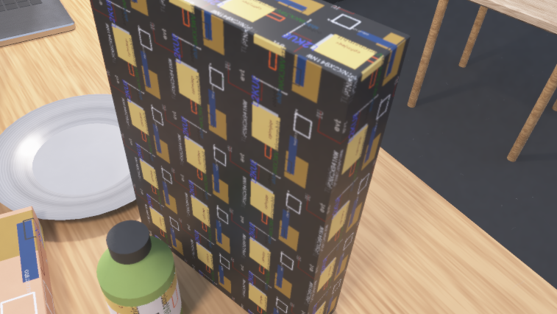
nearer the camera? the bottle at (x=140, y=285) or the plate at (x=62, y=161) The bottle
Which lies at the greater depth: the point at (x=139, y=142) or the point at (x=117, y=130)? The point at (x=117, y=130)
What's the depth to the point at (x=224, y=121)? 297 mm
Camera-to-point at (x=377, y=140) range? 288 mm
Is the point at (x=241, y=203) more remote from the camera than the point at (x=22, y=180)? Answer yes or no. No
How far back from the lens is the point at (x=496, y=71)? 1938 mm
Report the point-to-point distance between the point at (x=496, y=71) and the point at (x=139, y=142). 1861 mm
